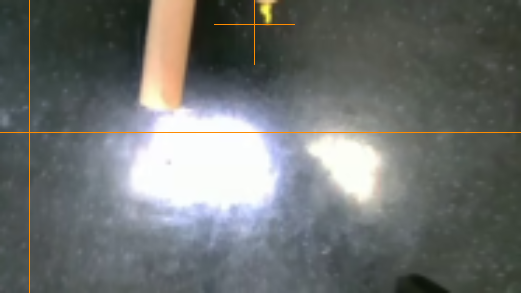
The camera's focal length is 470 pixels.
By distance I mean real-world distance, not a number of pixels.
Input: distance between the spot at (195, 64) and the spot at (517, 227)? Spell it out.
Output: Fourteen centimetres.
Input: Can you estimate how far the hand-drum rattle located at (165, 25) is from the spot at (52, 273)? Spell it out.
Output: Eleven centimetres.
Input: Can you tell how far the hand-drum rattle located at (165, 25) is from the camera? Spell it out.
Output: Fifteen centimetres.
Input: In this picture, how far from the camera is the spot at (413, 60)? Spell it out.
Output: Eighteen centimetres.
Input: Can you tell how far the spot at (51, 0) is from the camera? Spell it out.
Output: Sixteen centimetres.
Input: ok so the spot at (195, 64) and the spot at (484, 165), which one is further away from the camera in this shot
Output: The spot at (484, 165).
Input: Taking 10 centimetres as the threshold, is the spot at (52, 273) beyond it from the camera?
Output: Yes.
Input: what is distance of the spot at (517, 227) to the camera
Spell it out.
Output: Twenty centimetres.
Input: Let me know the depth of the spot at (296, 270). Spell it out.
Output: Twenty centimetres.
